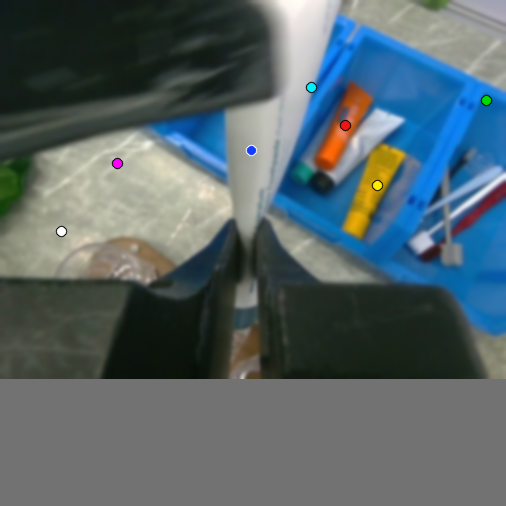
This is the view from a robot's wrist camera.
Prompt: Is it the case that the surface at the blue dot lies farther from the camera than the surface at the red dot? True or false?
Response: False

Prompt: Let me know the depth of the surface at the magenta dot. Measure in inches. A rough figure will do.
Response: 18 in

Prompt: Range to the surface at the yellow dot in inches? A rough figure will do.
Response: 16 in

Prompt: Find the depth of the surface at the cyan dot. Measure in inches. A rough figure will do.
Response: 5 in

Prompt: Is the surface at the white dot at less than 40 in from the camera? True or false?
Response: True

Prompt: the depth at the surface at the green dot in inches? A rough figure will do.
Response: 14 in

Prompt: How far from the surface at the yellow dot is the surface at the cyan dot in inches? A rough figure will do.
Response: 13 in

